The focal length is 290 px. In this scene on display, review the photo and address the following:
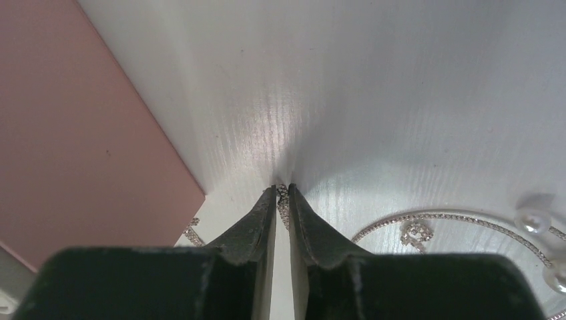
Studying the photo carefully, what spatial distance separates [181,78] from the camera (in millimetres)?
127

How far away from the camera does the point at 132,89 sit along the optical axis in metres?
0.135

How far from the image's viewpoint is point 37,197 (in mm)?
95

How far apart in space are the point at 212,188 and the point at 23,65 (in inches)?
3.76

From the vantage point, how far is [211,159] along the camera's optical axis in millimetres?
151

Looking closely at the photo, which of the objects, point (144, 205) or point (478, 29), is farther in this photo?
point (144, 205)

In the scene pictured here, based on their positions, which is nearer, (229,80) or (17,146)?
(17,146)

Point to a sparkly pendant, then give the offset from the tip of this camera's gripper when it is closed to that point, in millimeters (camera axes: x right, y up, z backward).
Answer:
[416,233], offset (66, -20, 8)

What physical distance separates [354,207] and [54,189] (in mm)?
125

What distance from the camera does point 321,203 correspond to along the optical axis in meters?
0.149

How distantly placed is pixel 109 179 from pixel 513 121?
15.6 cm

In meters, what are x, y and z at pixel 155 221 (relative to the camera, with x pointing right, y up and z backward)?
(-0.062, -0.029, -0.135)

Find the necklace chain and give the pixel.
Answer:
(433, 217)

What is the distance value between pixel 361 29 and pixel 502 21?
4.1 cm

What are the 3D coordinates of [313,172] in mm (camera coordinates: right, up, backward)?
(13, -6, -138)

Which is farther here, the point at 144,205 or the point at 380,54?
the point at 144,205

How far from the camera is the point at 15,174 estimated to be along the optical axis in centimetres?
9.1

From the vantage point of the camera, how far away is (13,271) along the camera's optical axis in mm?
88

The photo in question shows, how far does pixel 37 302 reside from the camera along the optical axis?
0.030 metres
